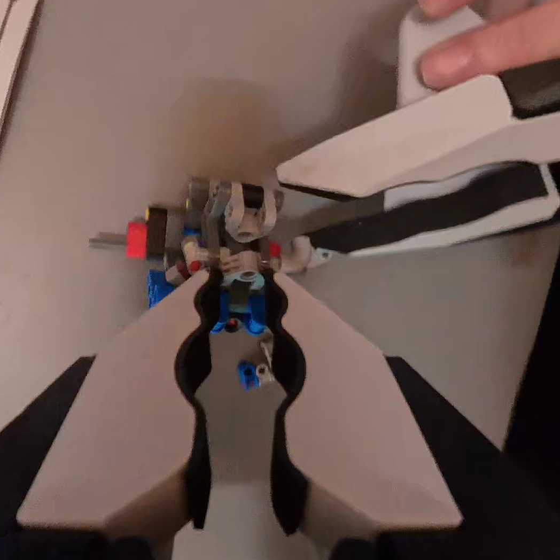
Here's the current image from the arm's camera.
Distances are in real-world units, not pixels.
distance pixel (387, 294) to pixel (200, 259): 14.8 centimeters
camera-to-pixel (168, 103) distance: 20.0 centimeters
distance camera to pixel (387, 294): 26.5 centimeters
